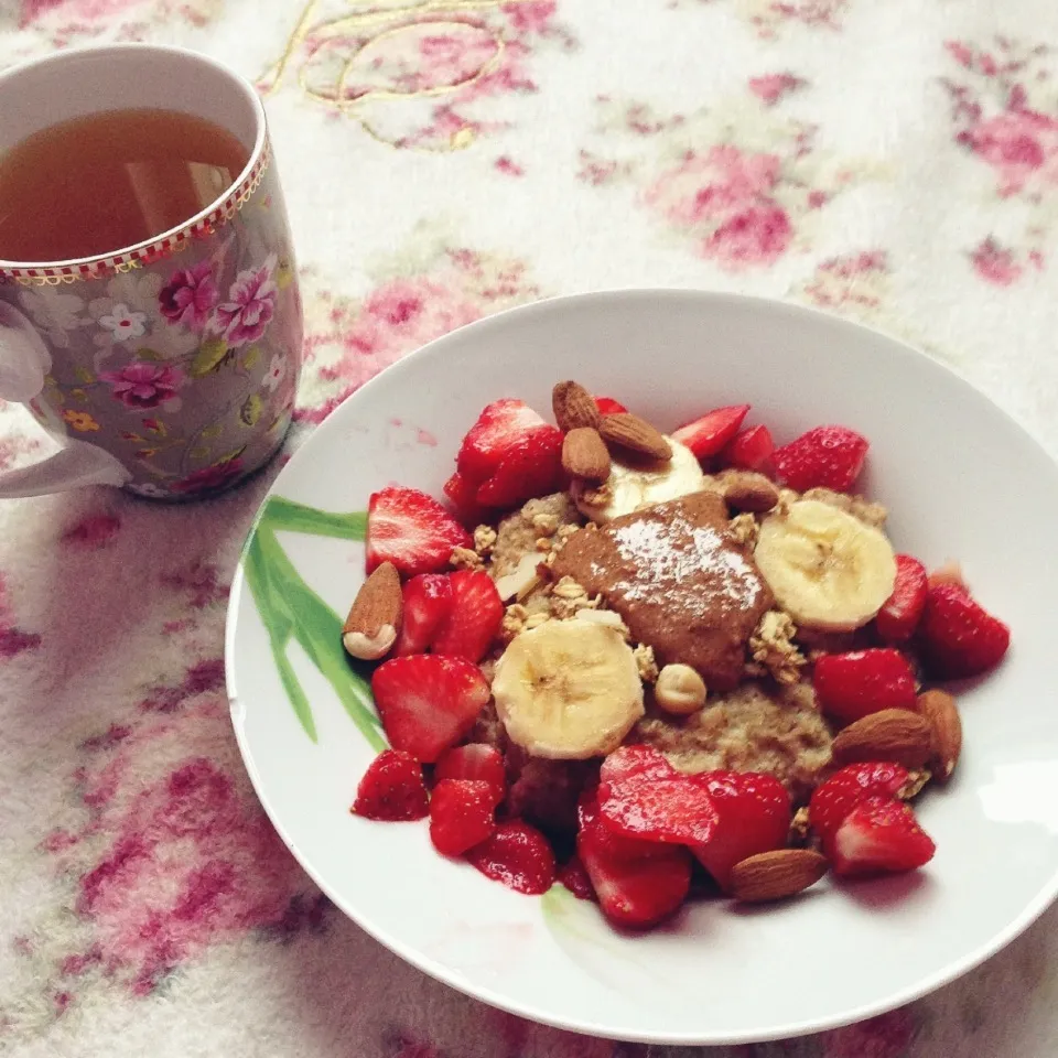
1. Please give distance of the red fruit at column 632, row 873 from the whole almond at column 885, row 740.
(a) 62 mm (b) 125 mm (c) 253 mm (d) 512 mm
a
2. Depth estimate for the whole almond at column 885, row 740, please.
(a) 757 mm (b) 345 mm (c) 511 mm (d) 1120 mm
b
3. Is the surface at column 842, row 345 nearer the camera than the red fruit at column 632, row 873 is?
(a) Yes (b) No
b
